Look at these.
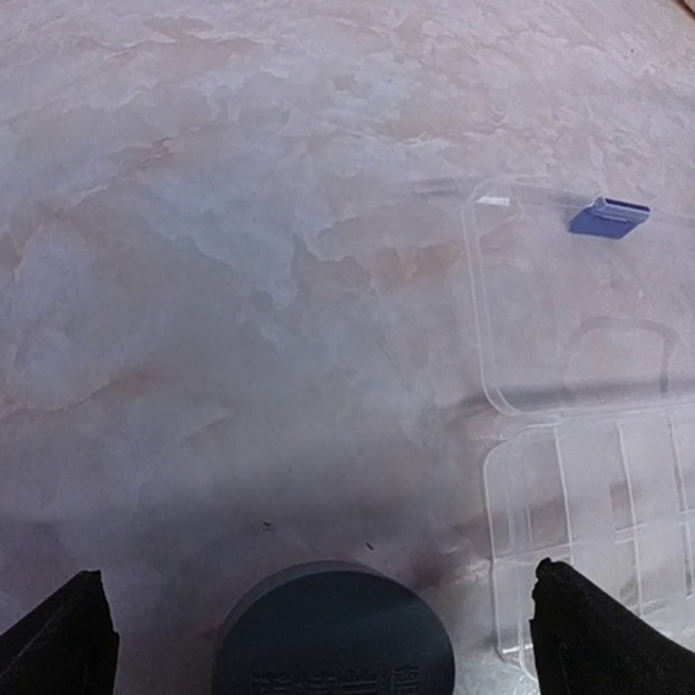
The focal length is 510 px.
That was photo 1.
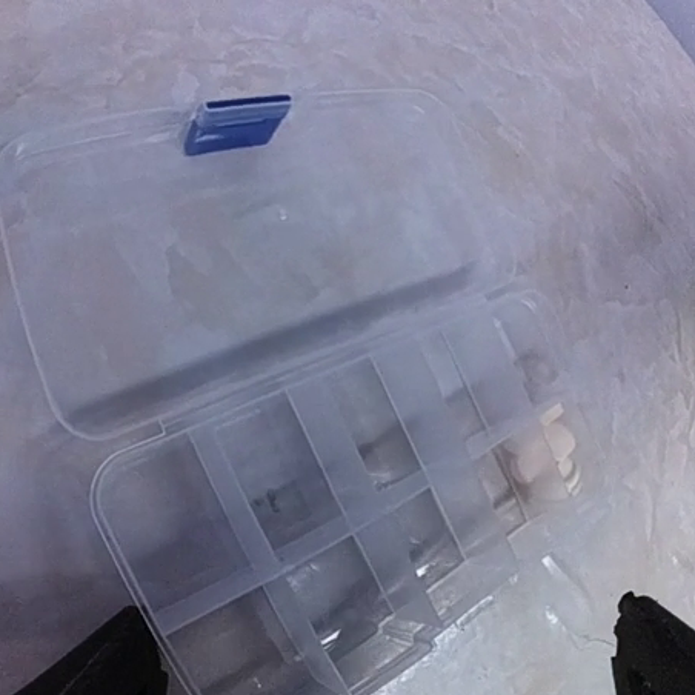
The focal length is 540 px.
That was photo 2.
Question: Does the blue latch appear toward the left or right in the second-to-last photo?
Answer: right

